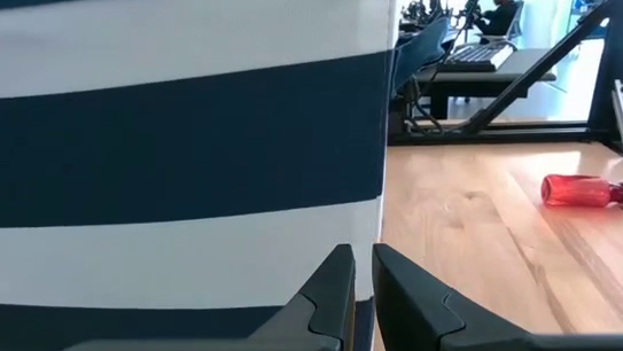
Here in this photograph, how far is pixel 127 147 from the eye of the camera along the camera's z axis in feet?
0.518

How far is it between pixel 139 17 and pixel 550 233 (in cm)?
43.1

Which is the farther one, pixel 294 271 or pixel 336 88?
pixel 294 271

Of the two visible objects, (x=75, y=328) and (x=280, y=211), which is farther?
(x=75, y=328)

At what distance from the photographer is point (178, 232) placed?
179 millimetres

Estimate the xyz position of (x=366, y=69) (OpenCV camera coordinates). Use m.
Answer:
(0.021, -0.040, 0.143)

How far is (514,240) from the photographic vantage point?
39.0 cm

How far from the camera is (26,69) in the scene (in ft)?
0.466

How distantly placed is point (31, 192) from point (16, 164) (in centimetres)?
1.5

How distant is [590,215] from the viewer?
0.420m

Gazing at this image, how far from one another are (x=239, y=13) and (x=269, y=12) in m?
0.010

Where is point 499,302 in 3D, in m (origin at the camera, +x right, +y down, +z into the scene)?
(0.162, 0.109, 0.308)

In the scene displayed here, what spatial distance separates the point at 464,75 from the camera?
98.0 cm

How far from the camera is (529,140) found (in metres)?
0.667

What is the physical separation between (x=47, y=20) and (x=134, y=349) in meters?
0.141

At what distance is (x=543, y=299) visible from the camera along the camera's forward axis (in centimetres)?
30.5

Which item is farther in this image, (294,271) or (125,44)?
(294,271)

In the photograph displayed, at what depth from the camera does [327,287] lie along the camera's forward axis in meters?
0.076

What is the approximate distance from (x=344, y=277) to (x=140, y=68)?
0.366 feet

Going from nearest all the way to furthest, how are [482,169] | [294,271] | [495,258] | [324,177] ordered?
[324,177] → [294,271] → [495,258] → [482,169]

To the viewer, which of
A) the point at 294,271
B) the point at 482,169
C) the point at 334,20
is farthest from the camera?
the point at 482,169

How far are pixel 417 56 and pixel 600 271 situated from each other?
28.4 centimetres

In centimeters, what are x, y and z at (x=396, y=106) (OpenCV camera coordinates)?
(16.2, -13.2, 71.0)
